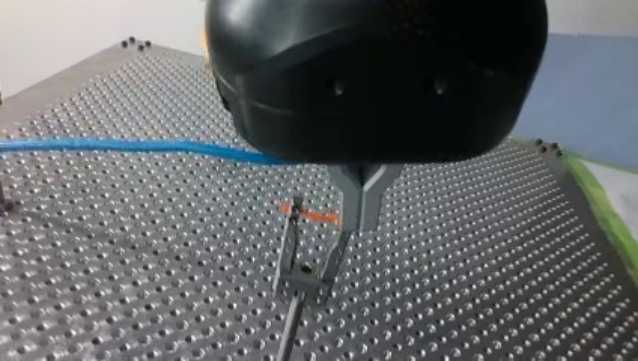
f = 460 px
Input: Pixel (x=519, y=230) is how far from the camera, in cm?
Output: I'd say 57.9 centimeters.
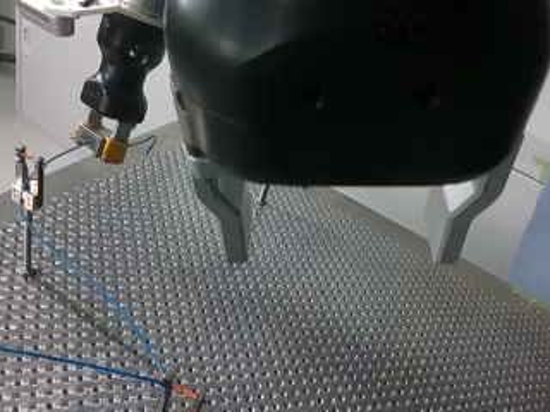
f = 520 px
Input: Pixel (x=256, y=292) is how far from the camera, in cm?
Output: I'd say 71.5 centimeters.
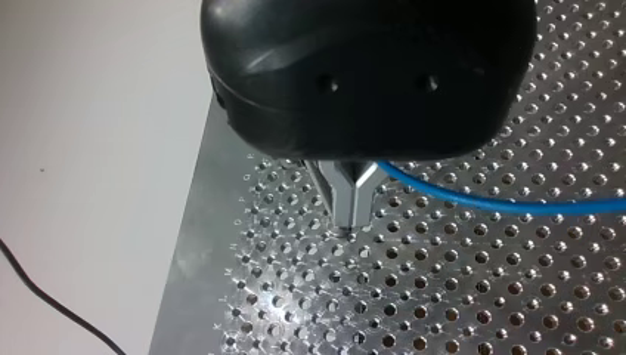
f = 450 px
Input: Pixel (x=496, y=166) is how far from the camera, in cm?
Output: I'd say 33.3 centimeters.
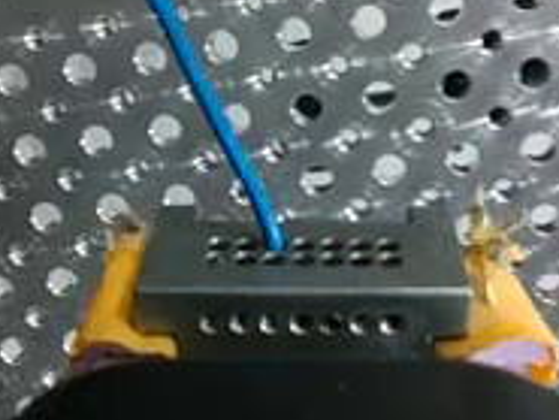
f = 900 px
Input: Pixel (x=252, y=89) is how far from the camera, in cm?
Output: I'd say 24.7 centimeters.
